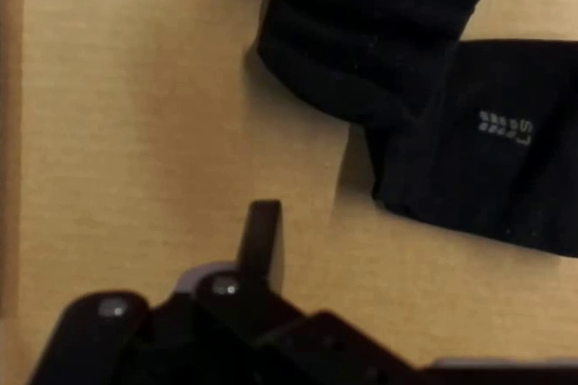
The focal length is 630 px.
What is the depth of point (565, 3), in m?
0.265
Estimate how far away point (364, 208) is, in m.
0.280
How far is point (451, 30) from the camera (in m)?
0.246
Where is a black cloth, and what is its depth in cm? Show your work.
Position in the image: (491, 171)
Edge pixels: (491, 41), (491, 237)
Apparent size = 237 − 41 = 196 px
Real size ≈ 8.3 cm
Distance = focal length × real size ÷ apparent size = 630 × 8.3 ÷ 196 = 26.7 cm
